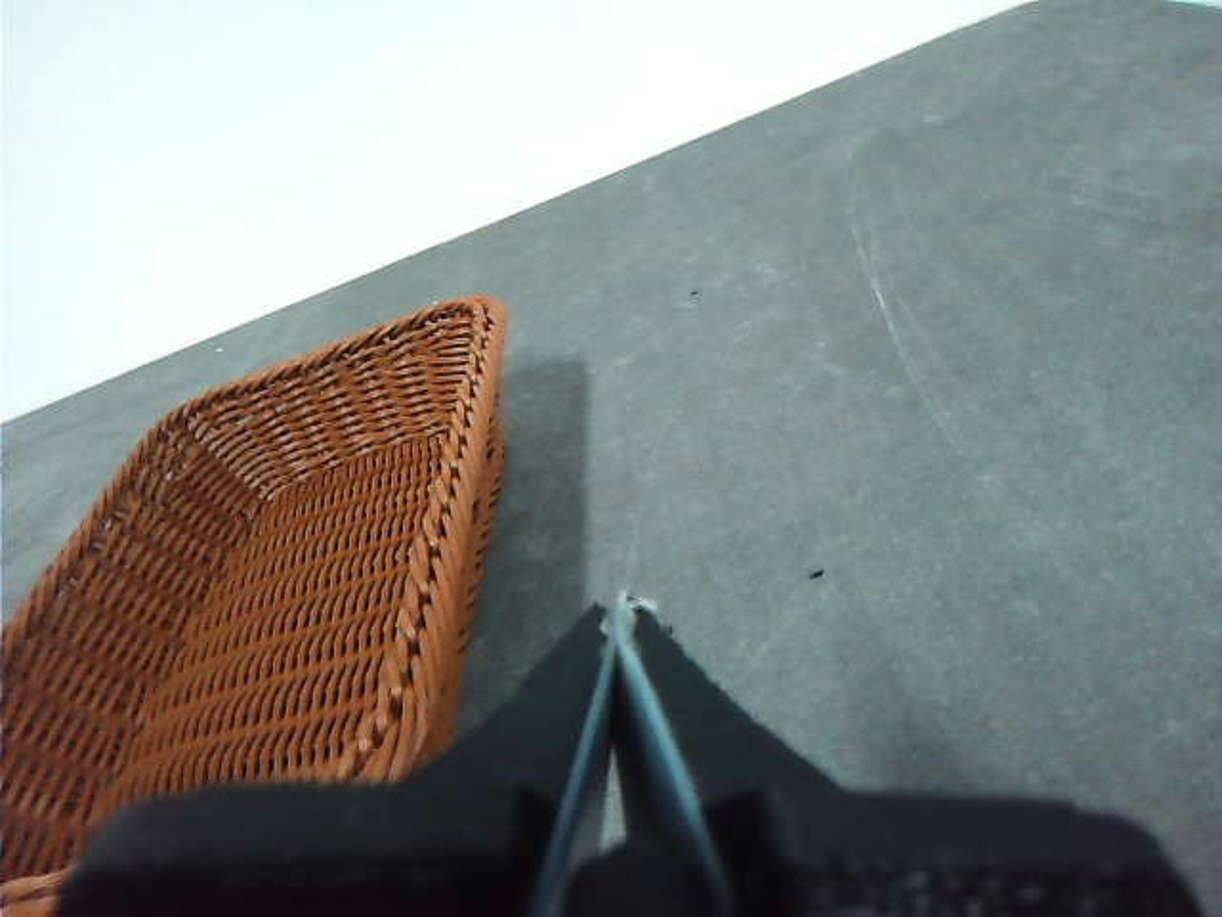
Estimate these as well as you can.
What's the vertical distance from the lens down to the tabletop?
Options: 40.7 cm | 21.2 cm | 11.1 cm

21.2 cm

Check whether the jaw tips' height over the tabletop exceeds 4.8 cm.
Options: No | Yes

Yes

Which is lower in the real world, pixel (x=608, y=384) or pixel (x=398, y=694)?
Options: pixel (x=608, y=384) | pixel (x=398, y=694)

pixel (x=608, y=384)

